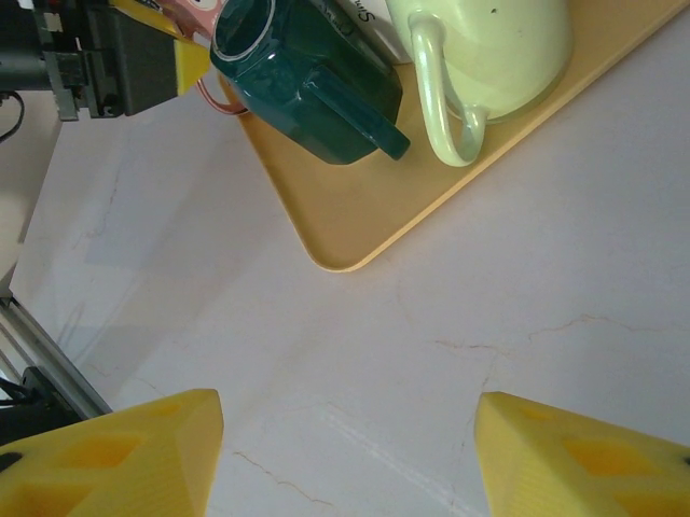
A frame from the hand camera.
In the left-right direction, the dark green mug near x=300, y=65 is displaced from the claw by 26 millimeters left.
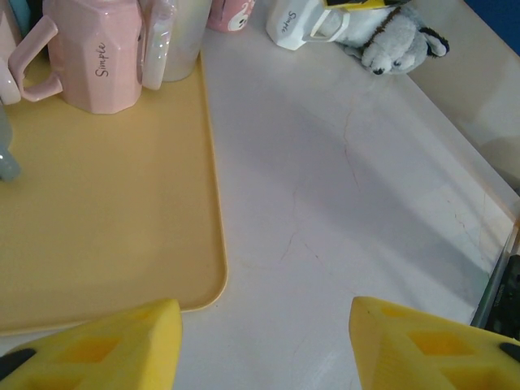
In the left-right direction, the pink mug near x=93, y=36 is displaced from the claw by 135 millimeters left.
